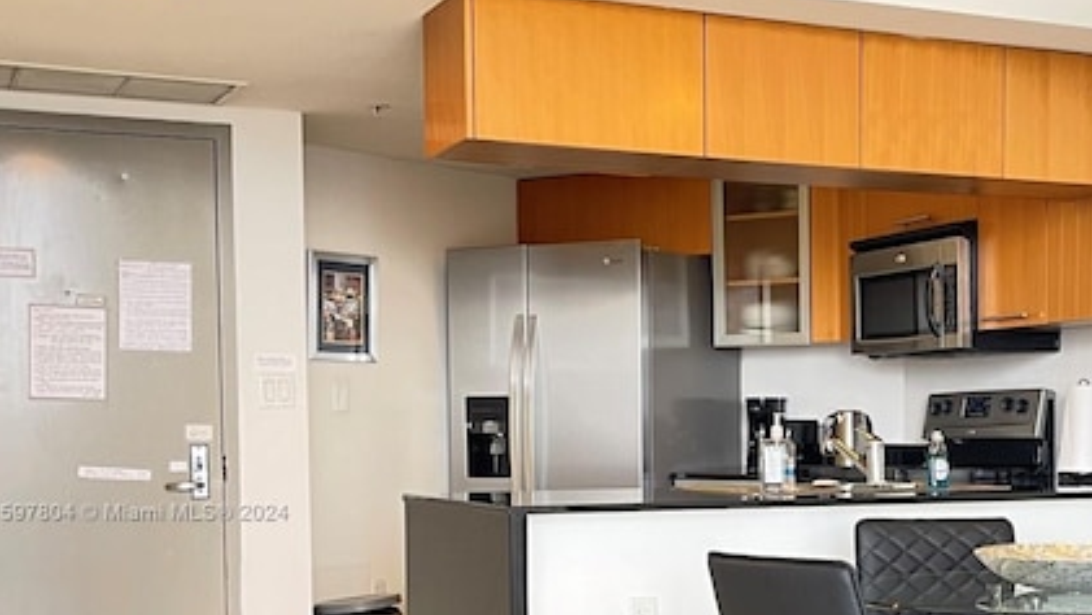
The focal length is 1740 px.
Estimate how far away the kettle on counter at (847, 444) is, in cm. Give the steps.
Edge pixels: (847, 408), (847, 469)
Actual size ≈ 21.5 cm
Size in the image = 469 − 408 = 61 px
Depth = focal length × actual size / size in the image = 1740 × 21.5 / 61 = 613.3 cm
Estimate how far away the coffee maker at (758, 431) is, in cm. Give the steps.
Edge pixels: (756, 397), (756, 476)
Actual size ≈ 33.1 cm
Size in the image = 476 − 397 = 79 px
Depth = focal length × actual size / size in the image = 1740 × 33.1 / 79 = 729.0 cm
